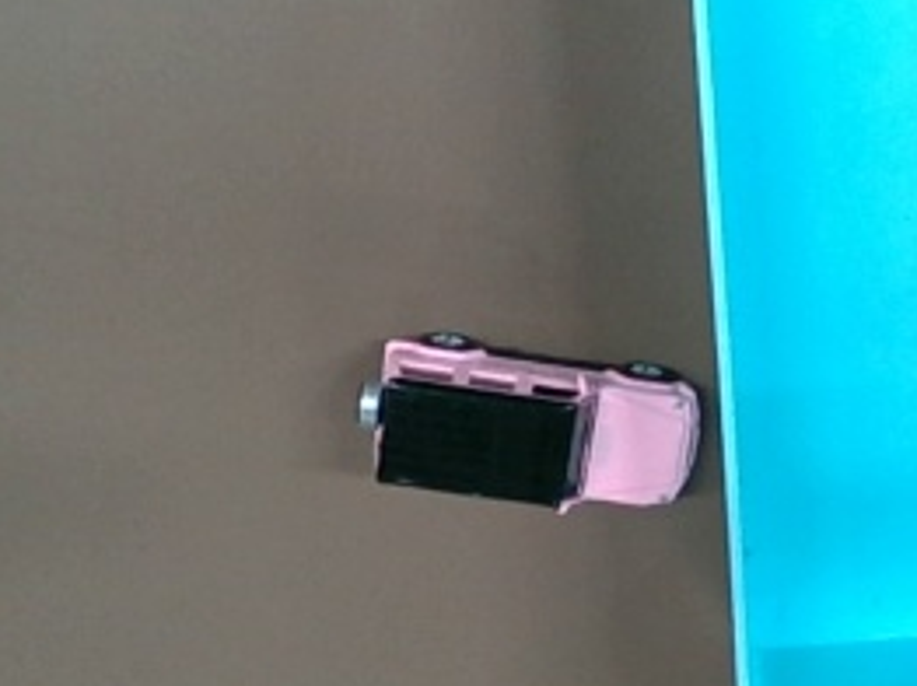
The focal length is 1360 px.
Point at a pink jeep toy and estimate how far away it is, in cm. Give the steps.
Position in the image: (474, 418)
Endpoints: (363, 399), (695, 450)
Apparent size = √((695 - 363)² + (450 - 399)²) = 336 px
Real size ≈ 12.9 cm
Distance from the camera = focal length · real size / apparent size = 1360 · 12.9 / 336 = 52.2 cm
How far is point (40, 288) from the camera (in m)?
0.537
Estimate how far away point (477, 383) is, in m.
0.512
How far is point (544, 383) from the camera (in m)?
0.518
